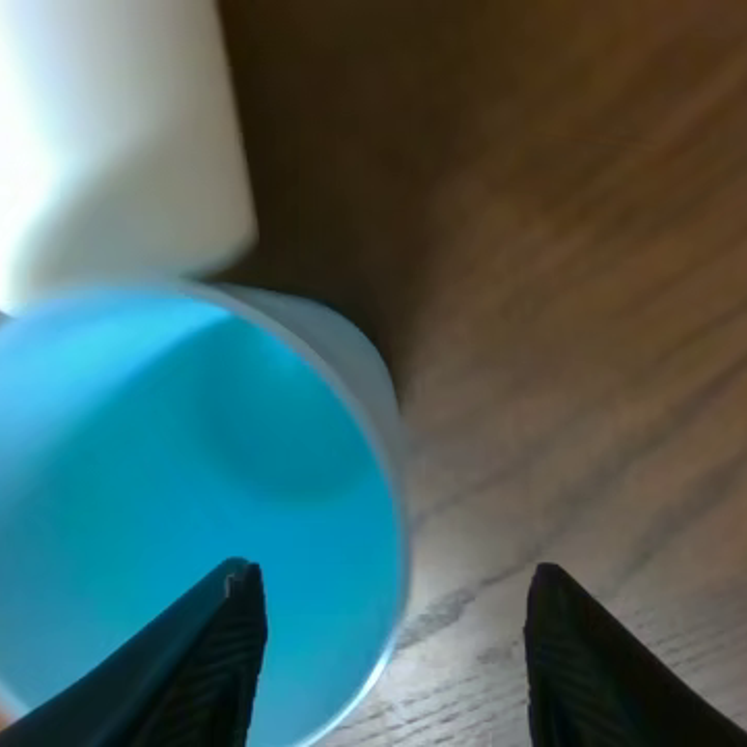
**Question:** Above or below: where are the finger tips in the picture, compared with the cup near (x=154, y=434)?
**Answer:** below

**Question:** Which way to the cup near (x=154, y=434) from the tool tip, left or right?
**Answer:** left

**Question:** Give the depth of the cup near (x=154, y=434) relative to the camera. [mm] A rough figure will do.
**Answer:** ~155 mm

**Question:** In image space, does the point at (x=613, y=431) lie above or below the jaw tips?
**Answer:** above

